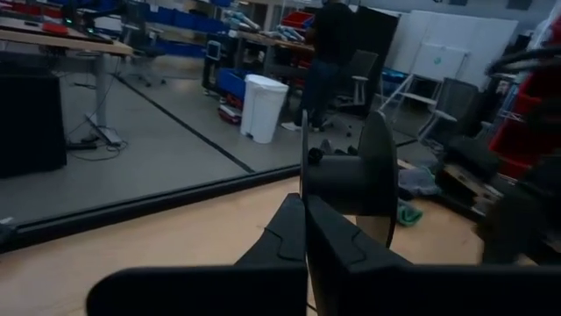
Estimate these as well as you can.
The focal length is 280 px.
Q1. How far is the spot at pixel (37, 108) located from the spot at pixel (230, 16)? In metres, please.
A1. About 2.56 m.

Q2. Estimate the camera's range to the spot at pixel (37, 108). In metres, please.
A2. About 1.48 m.

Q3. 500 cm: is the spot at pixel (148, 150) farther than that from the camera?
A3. No.

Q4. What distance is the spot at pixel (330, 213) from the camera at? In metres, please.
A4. About 0.09 m.

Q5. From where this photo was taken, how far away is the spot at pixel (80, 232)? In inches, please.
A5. About 13 in.

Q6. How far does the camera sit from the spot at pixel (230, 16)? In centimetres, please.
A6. About 345 cm.

